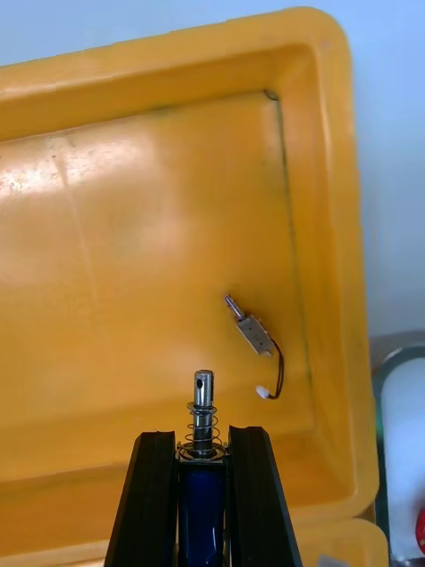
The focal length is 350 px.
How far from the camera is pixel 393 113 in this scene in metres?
0.238

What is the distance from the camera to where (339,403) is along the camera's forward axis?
232mm

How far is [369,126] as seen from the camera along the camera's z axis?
0.239 meters

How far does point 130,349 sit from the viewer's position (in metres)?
0.273

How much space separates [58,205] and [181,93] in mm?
114

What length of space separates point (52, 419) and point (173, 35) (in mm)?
285

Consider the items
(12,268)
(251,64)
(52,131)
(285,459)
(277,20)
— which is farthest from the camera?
(285,459)

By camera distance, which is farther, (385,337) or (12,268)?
(385,337)

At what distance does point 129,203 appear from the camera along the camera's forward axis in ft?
0.800

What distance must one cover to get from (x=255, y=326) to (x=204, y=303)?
0.136 ft

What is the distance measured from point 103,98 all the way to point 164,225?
90mm

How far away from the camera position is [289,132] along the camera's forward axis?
0.231m

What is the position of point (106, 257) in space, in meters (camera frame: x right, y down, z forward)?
(-0.077, -0.019, 0.253)

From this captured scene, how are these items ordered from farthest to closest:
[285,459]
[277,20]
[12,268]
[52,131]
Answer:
[285,459] → [12,268] → [52,131] → [277,20]

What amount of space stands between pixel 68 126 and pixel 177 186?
0.267 feet

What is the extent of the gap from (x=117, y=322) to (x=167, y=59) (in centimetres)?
17.9

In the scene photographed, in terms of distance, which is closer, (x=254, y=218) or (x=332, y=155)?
(x=332, y=155)

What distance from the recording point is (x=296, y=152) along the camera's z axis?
0.225 metres

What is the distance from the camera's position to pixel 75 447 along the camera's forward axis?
29.4 centimetres

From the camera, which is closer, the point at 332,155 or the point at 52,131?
the point at 332,155

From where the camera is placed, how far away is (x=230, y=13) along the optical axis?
0.711 ft

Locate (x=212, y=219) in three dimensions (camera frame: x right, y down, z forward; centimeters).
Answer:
(0.0, -4.6, 24.9)

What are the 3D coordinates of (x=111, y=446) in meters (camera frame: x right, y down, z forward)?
(-0.086, 0.138, 0.295)
